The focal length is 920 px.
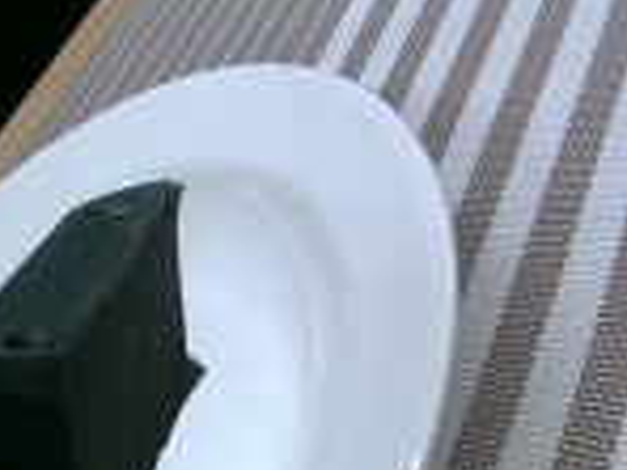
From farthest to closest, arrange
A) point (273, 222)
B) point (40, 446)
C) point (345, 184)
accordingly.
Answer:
point (273, 222)
point (345, 184)
point (40, 446)

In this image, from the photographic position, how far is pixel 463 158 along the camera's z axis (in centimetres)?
23.9

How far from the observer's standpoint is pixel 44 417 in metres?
0.072

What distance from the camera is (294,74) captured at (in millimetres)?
239

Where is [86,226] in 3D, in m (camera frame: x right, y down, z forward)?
(-0.022, -0.001, 0.093)

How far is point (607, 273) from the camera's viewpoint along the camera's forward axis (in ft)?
0.634

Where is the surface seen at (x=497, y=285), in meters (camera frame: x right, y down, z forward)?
(0.042, 0.011, 0.209)

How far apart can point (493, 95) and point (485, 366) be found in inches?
3.31

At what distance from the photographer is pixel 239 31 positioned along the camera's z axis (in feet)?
1.149

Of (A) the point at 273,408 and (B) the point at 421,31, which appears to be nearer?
(A) the point at 273,408

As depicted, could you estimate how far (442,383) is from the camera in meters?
0.155

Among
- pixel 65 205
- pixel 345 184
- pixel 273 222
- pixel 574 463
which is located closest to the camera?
pixel 574 463

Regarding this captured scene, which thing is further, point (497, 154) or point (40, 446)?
point (497, 154)

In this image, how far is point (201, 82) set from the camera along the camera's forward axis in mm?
264

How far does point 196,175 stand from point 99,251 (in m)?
0.167

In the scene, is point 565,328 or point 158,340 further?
point 565,328

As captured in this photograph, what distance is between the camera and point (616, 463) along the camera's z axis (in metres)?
0.168

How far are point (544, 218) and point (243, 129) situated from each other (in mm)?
82

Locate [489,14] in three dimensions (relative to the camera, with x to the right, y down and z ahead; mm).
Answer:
(53, -66, 270)

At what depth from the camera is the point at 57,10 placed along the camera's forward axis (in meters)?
1.162

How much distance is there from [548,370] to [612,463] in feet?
0.082

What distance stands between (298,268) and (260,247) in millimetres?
19

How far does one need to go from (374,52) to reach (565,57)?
0.232ft
